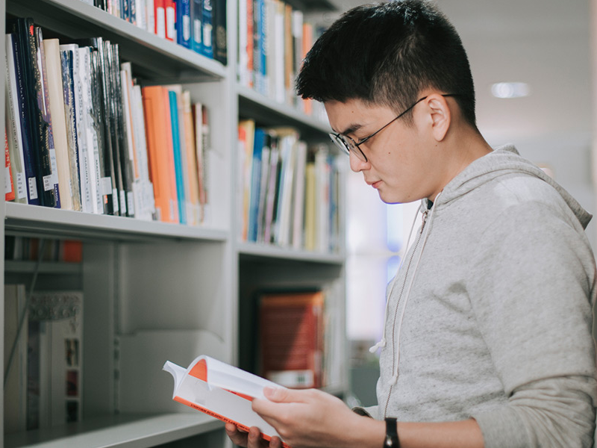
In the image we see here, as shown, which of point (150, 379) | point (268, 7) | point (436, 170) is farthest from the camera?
point (268, 7)

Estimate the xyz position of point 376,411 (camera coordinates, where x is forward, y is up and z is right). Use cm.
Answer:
(137, -33, 14)

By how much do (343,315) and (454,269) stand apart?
1619 mm

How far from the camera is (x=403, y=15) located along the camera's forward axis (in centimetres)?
129

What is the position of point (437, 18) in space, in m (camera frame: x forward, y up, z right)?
(1.30, 0.34, 0.23)

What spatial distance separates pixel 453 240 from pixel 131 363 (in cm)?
101

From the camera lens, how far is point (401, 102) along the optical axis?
126cm

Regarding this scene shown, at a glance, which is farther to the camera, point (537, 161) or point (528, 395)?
point (537, 161)

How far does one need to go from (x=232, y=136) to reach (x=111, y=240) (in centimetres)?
39

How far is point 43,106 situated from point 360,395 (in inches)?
98.3

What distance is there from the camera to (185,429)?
1.66m

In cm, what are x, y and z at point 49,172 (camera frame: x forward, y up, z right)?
(132, 9, -43)

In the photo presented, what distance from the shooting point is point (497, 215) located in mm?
1084

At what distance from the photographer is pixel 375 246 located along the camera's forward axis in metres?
9.07

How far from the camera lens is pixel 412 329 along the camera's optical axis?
1171 millimetres

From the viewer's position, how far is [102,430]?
162cm

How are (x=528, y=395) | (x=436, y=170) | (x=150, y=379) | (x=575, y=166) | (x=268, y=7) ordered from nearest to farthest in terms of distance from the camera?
(x=528, y=395) → (x=436, y=170) → (x=150, y=379) → (x=268, y=7) → (x=575, y=166)

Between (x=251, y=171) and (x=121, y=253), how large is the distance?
1.49 ft

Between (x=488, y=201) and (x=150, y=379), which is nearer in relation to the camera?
(x=488, y=201)

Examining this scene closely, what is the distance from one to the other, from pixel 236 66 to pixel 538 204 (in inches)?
46.7

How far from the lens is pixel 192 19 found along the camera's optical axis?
1808 mm

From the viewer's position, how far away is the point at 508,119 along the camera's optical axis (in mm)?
7282

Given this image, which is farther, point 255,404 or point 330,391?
point 330,391
